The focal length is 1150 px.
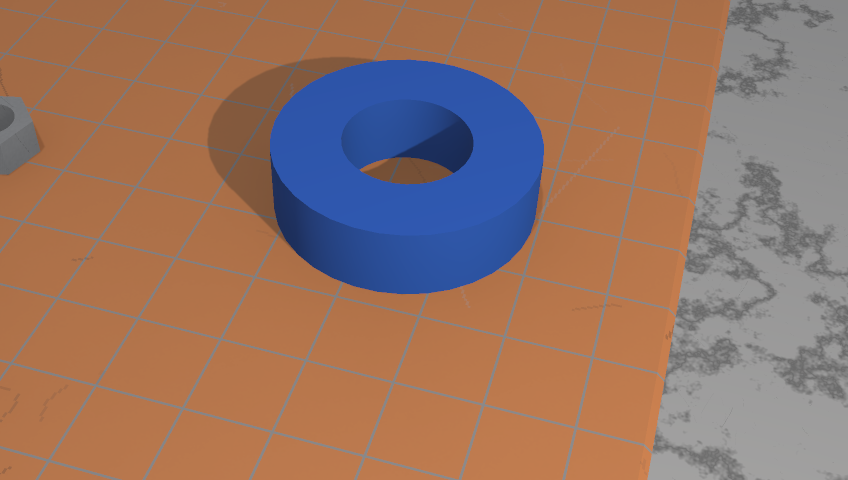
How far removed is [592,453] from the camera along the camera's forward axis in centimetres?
23.8

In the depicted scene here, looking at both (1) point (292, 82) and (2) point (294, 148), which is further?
(1) point (292, 82)

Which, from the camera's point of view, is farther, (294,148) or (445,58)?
(445,58)

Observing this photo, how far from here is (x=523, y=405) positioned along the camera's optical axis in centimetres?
24.6

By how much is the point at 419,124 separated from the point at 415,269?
0.160 feet

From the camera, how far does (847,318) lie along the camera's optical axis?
1.391 meters

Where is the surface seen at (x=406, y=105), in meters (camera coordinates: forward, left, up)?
(0.291, 0.004, 0.034)

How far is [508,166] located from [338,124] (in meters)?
0.043

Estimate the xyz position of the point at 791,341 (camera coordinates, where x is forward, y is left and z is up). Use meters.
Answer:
(1.362, -0.434, -0.120)

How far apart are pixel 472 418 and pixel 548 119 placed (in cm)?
10.5

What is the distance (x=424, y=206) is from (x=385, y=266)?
1.6 cm

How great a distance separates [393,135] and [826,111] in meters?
1.518

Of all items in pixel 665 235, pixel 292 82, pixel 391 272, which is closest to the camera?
pixel 391 272

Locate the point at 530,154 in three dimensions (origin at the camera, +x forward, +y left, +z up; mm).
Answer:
(276, -25, 20)

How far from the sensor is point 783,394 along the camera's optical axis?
130.4cm

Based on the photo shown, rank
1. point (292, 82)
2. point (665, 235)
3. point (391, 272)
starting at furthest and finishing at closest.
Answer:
1. point (292, 82)
2. point (665, 235)
3. point (391, 272)

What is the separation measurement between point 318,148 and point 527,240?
56mm

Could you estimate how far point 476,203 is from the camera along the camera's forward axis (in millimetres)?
263

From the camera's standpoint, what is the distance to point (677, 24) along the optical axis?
35.2 cm

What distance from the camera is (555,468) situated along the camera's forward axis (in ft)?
0.770

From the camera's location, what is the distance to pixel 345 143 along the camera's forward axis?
11.21 inches

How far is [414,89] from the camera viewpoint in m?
0.293

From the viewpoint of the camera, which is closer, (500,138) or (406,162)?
(500,138)
